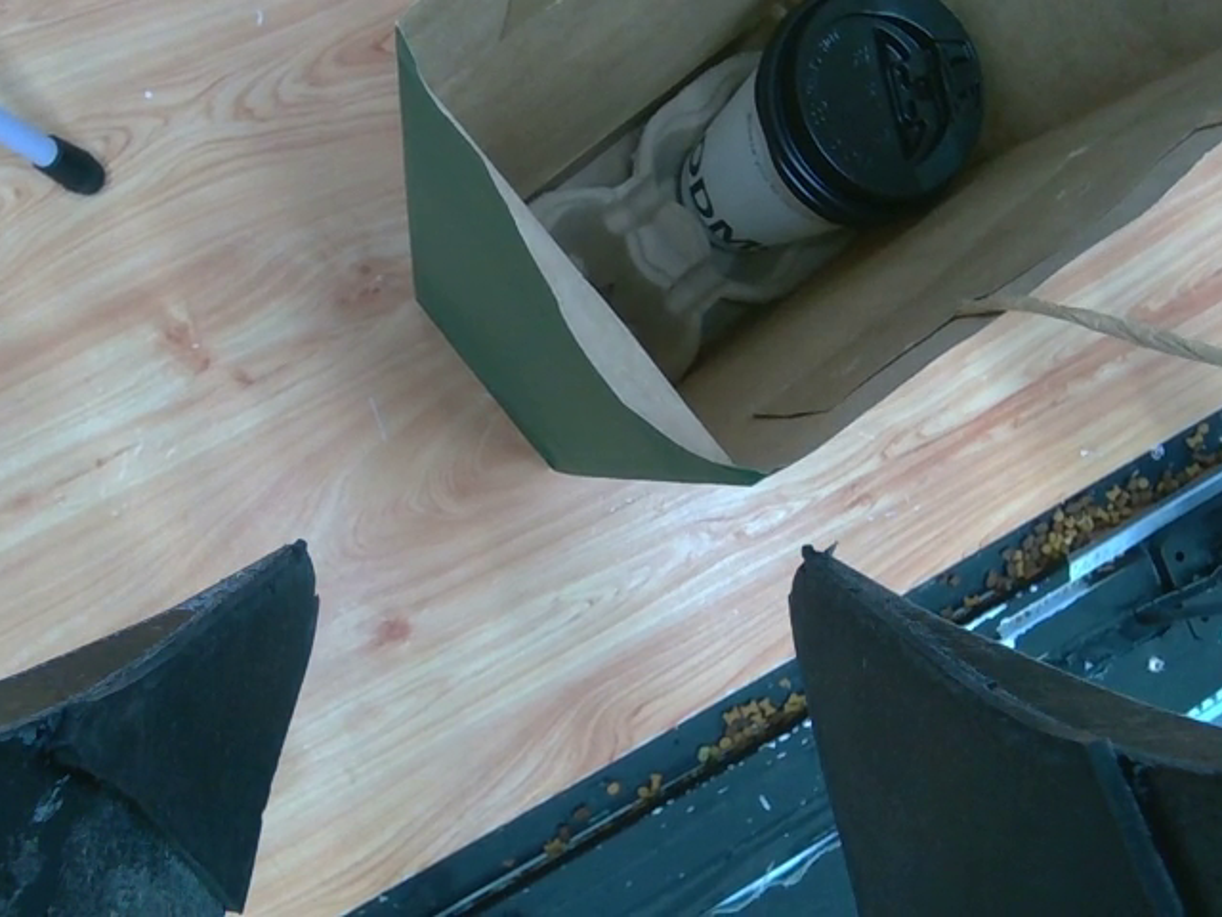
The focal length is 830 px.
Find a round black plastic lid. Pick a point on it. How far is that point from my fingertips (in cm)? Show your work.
Where the fingertips would meet: pixel (553, 563), depth ~ 14.9 cm
Round black plastic lid: pixel (869, 90), depth ~ 29.8 cm
Ahead = object depth - fingertip depth = 29.8 - 14.9 = 14.9 cm
Right of the fingertips ~ 11.4 cm
Down from the fingertips ~ -15.4 cm
Total distance = sqrt(ahead**2 + right**2 + down**2) = sqrt(14.9**2 + 11.4**2 + (-15.4)**2) = 24.3 cm
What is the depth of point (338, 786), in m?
0.407
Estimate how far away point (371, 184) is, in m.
0.403
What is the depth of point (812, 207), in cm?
31.5
